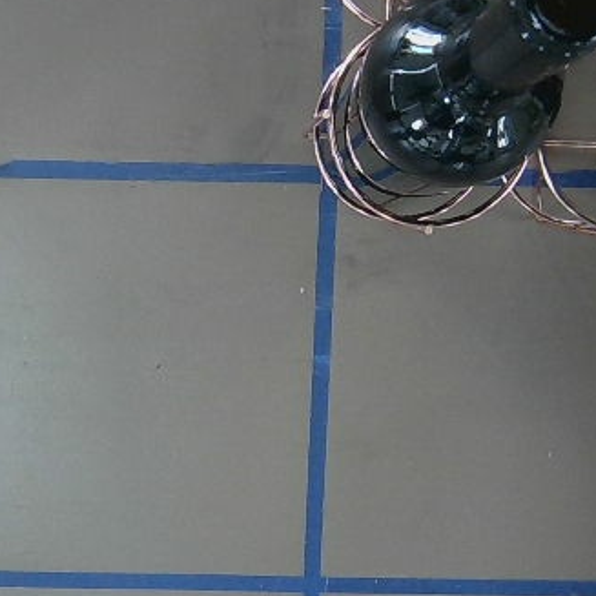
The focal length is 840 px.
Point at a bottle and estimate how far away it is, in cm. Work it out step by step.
Location: (460, 84)
Endpoints: (412, 2), (560, 98)
Apparent size = sqrt((560 - 412)^2 + (98 - 2)^2) = 176 px
True size: about 6.1 cm
Distance from the camera = focal length * true size / apparent size = 840 * 6.1 / 176 = 29.1 cm
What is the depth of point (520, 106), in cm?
28.3
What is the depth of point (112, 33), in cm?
45.0
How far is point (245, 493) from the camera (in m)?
0.487
